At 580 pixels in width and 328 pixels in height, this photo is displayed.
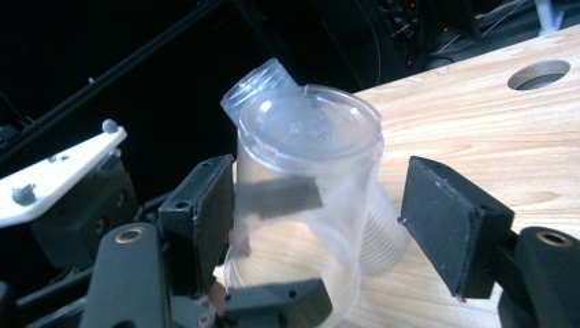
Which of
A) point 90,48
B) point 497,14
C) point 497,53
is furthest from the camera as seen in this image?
point 497,14

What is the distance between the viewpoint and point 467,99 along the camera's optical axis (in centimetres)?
35.0

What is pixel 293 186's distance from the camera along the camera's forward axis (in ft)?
0.339

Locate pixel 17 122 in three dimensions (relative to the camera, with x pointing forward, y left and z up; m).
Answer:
(0.931, 0.858, 0.130)

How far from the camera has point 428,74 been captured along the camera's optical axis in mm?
450

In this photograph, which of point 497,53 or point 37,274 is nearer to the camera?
point 37,274

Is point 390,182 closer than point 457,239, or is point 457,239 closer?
point 457,239

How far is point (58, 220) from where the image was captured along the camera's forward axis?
125 mm

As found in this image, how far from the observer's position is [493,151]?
27.1cm

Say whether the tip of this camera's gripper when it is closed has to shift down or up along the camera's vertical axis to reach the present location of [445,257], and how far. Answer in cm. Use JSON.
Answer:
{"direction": "down", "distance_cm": 1.8}

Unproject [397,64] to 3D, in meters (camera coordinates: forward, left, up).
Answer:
(1.536, -0.559, 0.512)

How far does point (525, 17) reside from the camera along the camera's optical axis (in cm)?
151.6

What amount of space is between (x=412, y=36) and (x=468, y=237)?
1.925 metres

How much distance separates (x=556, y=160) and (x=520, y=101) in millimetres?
93

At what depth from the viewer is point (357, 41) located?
4.953ft

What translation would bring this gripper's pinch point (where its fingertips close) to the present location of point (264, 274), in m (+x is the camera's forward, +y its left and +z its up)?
(0.006, 0.019, -0.037)

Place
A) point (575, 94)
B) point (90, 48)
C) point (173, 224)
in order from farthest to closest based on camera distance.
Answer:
point (90, 48), point (575, 94), point (173, 224)

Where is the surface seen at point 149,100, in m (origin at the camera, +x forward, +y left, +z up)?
(1.037, 0.489, 0.221)

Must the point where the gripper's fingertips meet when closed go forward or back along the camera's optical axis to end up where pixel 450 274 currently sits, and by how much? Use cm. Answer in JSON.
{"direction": "back", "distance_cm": 3.7}

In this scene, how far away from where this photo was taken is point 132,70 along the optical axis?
1.000m

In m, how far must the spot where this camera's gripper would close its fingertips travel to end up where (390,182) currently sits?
0.234

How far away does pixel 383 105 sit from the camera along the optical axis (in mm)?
463

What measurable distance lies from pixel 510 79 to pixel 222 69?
1.070 m

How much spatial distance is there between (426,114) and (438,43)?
1810 millimetres

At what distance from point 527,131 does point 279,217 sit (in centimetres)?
26.9

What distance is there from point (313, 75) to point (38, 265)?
5.314 ft

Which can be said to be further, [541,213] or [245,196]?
[541,213]
